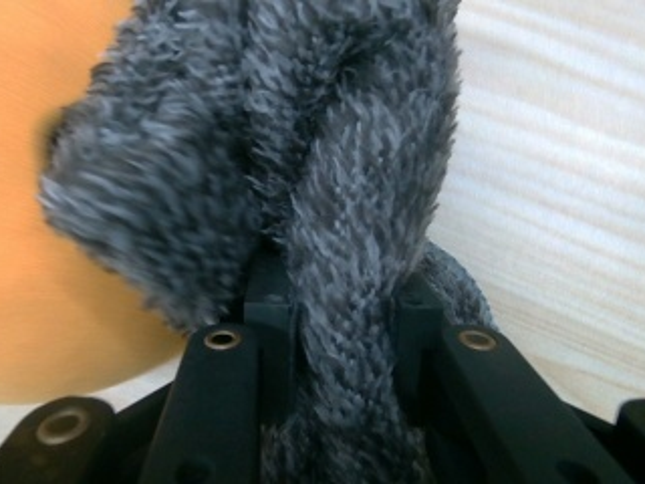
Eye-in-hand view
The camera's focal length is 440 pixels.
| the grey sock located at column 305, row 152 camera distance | 80 mm. |
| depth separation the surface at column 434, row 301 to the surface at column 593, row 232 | 75 mm. |
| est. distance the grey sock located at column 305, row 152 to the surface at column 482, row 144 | 99 mm. |
